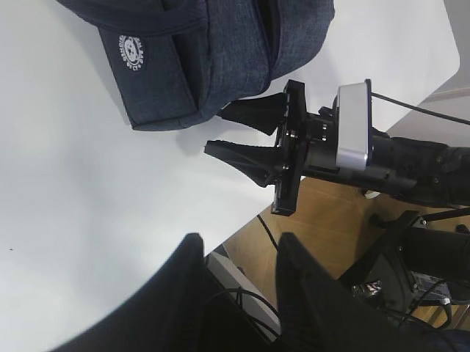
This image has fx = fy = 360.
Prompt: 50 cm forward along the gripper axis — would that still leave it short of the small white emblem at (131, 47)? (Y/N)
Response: N

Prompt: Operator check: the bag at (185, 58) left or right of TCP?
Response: left

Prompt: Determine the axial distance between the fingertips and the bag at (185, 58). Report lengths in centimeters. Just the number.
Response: 17.1

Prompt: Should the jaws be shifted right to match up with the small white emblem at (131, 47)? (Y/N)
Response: N

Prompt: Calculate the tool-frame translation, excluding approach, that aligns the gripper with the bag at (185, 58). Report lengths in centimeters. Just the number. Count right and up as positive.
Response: -3.9, 5.0

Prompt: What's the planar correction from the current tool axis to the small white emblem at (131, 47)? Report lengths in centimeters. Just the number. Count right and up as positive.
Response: -8.8, 5.6

